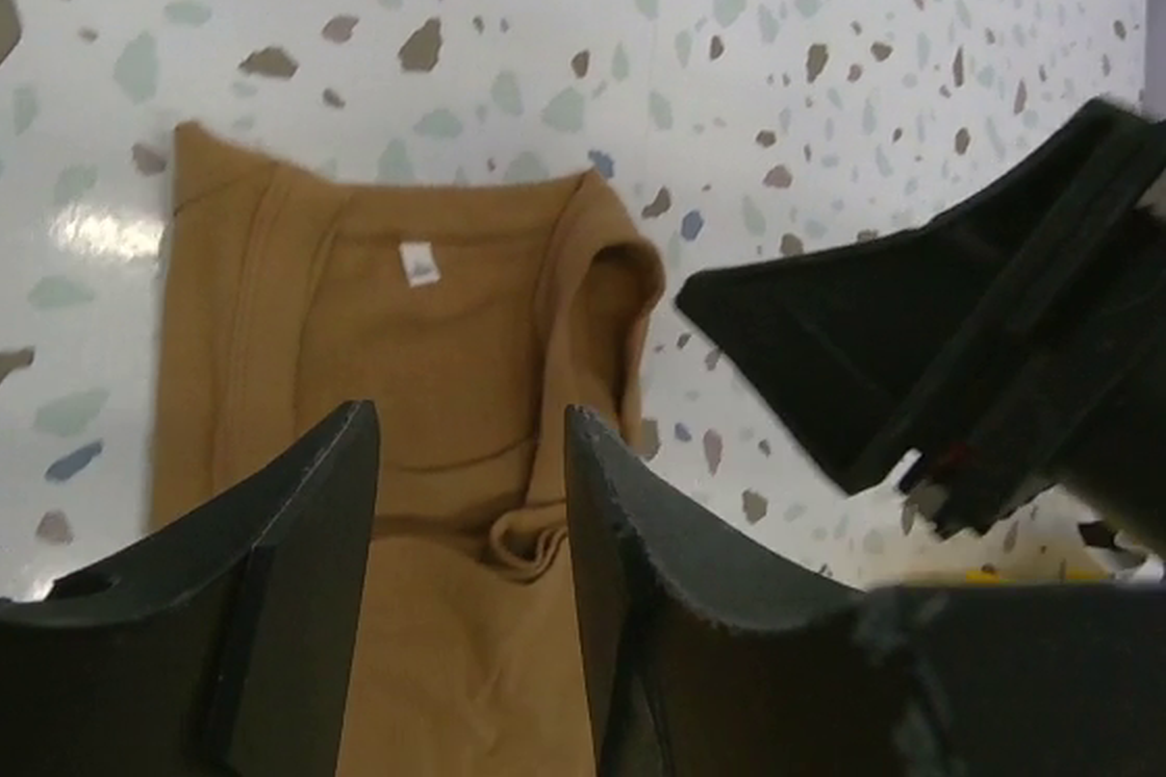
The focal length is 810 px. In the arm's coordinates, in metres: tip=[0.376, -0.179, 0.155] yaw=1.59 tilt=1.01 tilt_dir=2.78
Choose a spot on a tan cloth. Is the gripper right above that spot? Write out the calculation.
Tan cloth: pixel (294, 319)
Where the gripper would land: (279, 385)
Gap right in the picture ≈ 0.004 m
Gap up in the picture ≈ 0.021 m
Picture right, in the arm's axes = (cos(yaw), sin(yaw)) = (cos(1.59), sin(1.59)) = (-0.019, 1.000)
Picture up, in the arm's axes = (-sin(yaw), cos(yaw)) = (-1.000, -0.019)
Move = gap right × picture right + gap up × picture up = 0.004 × (-0.019, 1.000) + 0.021 × (-1.000, -0.019) = (-0.021, 0.004) m
Target = tip + move = (0.376, -0.179) + (-0.021, 0.004) = (0.355, -0.175) m
Distance to move = √((-0.021)² + 0.004²) = 0.021 m
Lined up (within 0.02 m)? 0.021 ≥ 0.02, so no
